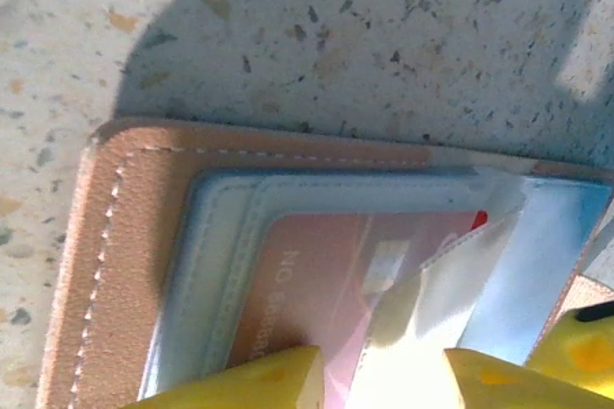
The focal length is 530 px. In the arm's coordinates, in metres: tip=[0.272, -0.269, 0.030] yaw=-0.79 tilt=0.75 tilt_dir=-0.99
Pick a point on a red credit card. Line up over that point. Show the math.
Red credit card: at (334, 265)
Where the gripper would land: (344, 341)
Error right in the picture: about -0.001 m
Error up in the picture: about 0.019 m
Picture right, in the arm's axes = (cos(yaw), sin(yaw)) = (cos(-0.79), sin(-0.79)) = (0.704, -0.710)
Picture up, in the arm's axes = (-sin(yaw), cos(yaw)) = (0.710, 0.704)
Move = error right * picture right + error up * picture up = -0.001 * (0.704, -0.710) + 0.019 * (0.710, 0.704) = (0.013, 0.014) m
New position = tip + move = (0.272, -0.269) + (0.013, 0.014) = (0.285, -0.255) m
Length of the move = sqrt(0.013^2 + 0.014^2) = 0.019 m
Lined up before the move (within 0.02 m)? 0.019 < 0.02, so yes
